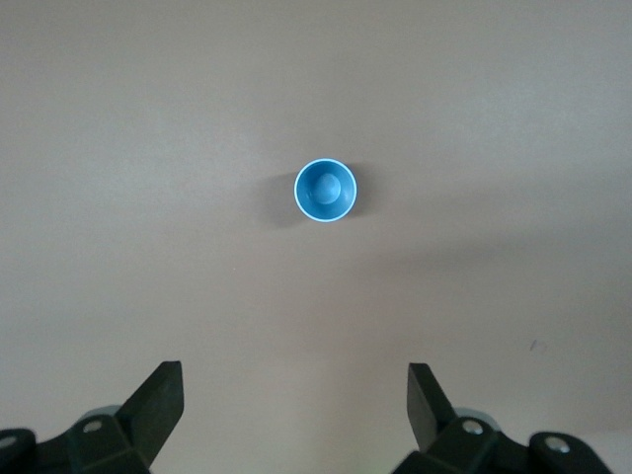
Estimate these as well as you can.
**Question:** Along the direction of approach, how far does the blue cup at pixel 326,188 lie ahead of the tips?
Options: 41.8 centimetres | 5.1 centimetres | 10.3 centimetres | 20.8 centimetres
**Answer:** 41.8 centimetres

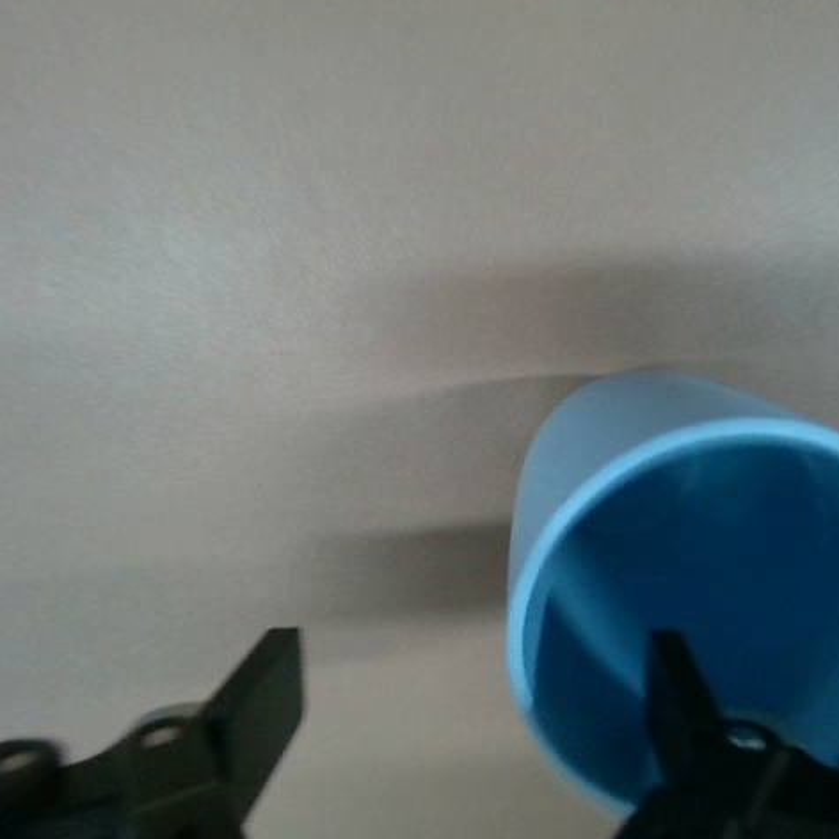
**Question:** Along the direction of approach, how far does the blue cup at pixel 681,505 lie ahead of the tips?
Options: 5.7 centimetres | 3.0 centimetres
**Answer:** 5.7 centimetres

